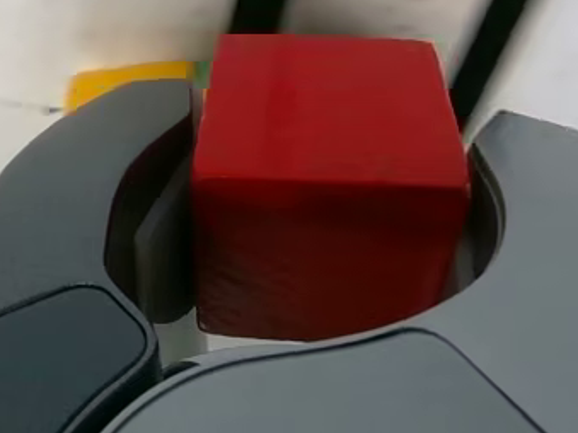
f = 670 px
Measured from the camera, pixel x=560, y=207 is 3.3 inches away.
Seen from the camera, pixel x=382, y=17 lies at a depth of 8.3 inches.
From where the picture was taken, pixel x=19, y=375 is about 2.6 inches away.
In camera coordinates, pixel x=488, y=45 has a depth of 8.9 inches.
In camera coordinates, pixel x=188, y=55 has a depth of 8.2 inches.
